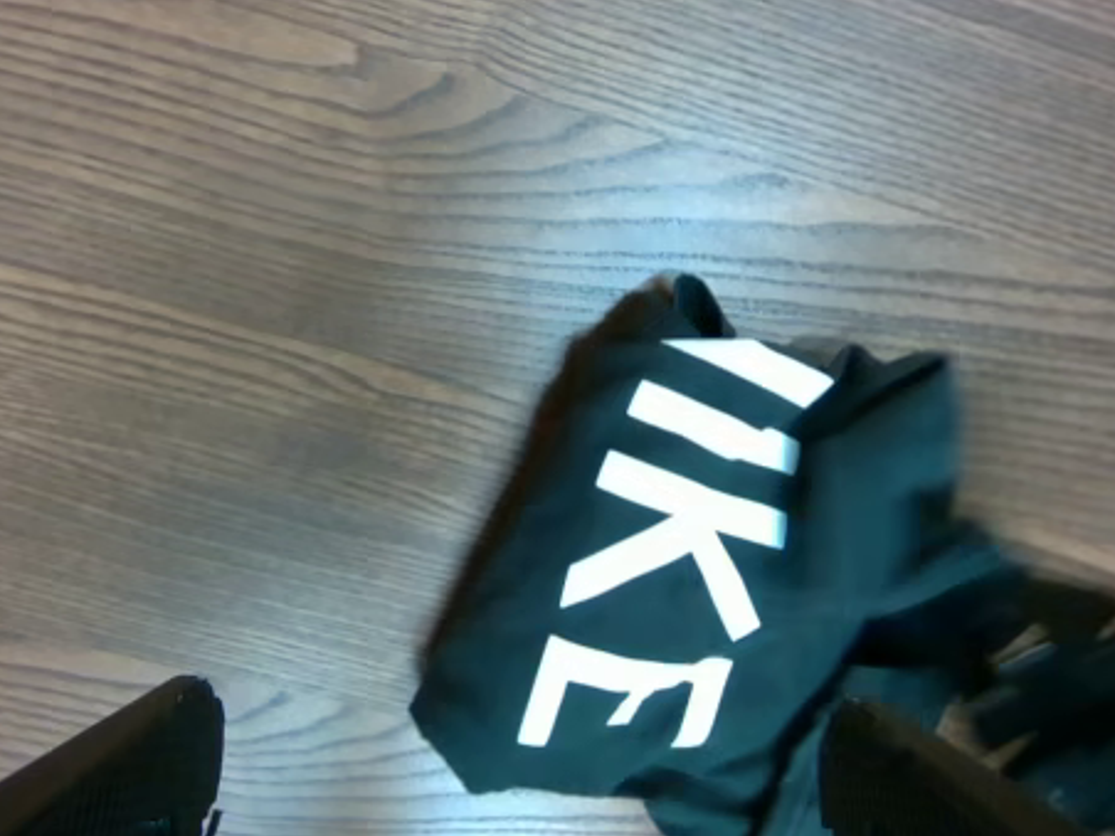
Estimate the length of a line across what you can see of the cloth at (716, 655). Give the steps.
Actual size ≈ 22.4 cm
Opposite edges: (656, 820), (820, 371)
Apparent size = √((820 − 656)² + (820 − 371)²) = 478 px
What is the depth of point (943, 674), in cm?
33.1
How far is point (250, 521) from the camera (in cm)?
35.6
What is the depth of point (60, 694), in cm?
36.6
